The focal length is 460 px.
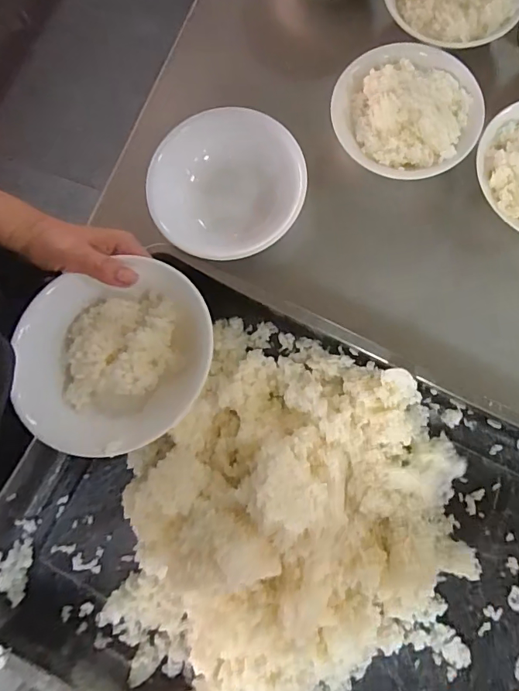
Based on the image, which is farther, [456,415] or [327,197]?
[327,197]

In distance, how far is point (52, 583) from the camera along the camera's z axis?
571mm

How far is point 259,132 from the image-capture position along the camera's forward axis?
49.1cm

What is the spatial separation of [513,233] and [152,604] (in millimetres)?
527

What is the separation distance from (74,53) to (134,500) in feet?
5.452

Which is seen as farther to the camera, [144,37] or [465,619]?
[144,37]

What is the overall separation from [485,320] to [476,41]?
0.330m

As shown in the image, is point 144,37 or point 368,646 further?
point 144,37

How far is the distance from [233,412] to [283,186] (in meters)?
0.247

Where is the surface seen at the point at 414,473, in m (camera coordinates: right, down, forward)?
(0.157, 0.117, 0.455)

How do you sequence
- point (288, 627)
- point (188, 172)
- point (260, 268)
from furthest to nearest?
point (260, 268) → point (188, 172) → point (288, 627)

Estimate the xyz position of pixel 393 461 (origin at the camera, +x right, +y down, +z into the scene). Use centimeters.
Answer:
(13.8, 10.7, 46.4)

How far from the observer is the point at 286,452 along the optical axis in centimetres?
44.6

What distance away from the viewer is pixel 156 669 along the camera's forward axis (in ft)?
1.734

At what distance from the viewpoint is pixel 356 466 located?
0.473 meters

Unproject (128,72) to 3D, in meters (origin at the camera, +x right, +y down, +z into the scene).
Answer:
(-0.435, -0.973, 1.593)

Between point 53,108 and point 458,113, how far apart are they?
160.3cm

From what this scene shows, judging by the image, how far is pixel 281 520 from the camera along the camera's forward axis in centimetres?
42.3

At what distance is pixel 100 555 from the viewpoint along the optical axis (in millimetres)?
565

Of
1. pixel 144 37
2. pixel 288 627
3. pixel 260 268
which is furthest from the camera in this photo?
pixel 144 37

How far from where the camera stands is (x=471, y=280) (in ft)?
1.626

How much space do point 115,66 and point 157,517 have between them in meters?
1.638

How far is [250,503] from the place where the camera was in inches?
17.58
